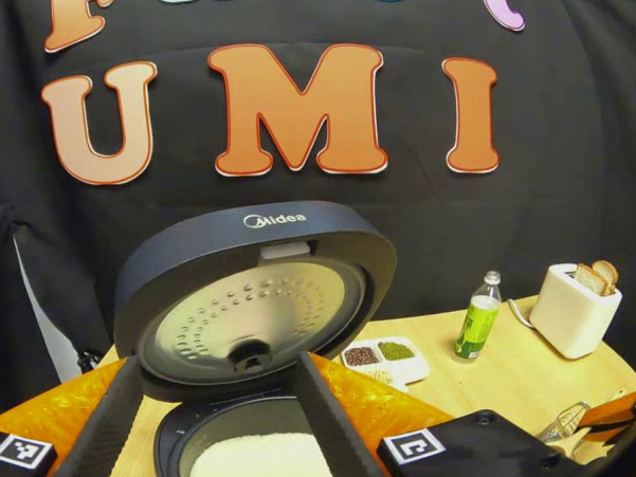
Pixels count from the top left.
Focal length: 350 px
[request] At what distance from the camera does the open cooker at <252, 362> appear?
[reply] The camera is 30.1 centimetres from the open cooker at <252, 362>.
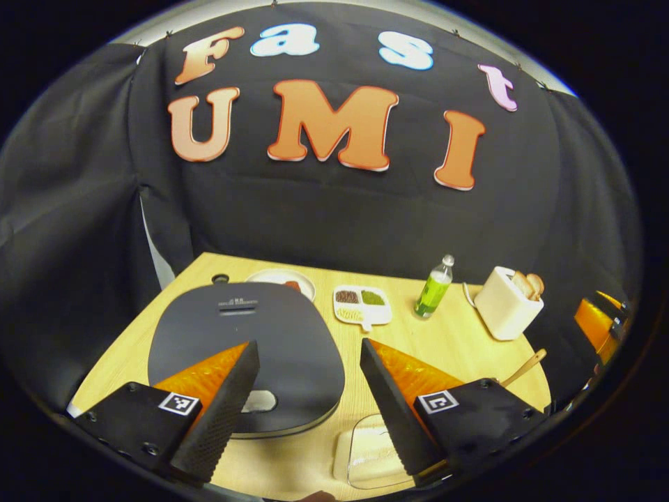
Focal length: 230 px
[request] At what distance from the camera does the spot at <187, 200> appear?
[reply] The camera is 72.5 centimetres from the spot at <187, 200>.
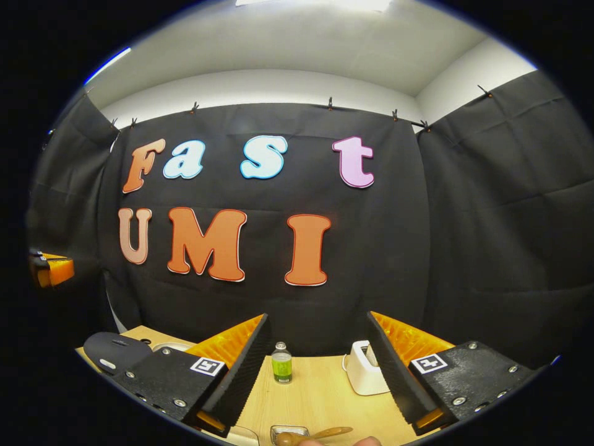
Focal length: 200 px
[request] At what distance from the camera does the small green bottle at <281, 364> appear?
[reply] The camera is 43.5 centimetres from the small green bottle at <281, 364>.
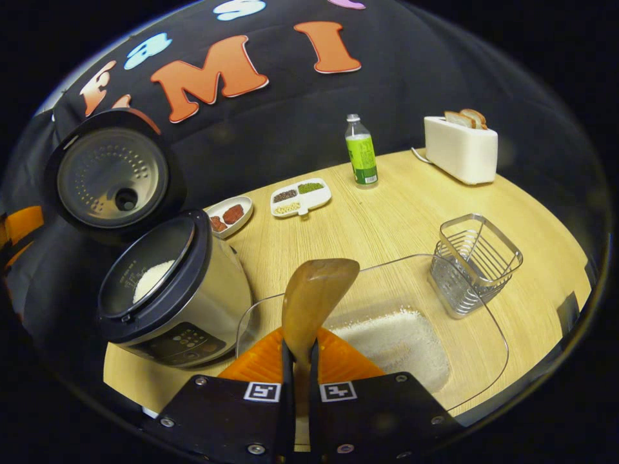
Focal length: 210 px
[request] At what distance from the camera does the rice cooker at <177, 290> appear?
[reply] The camera is 15.9 centimetres from the rice cooker at <177, 290>.
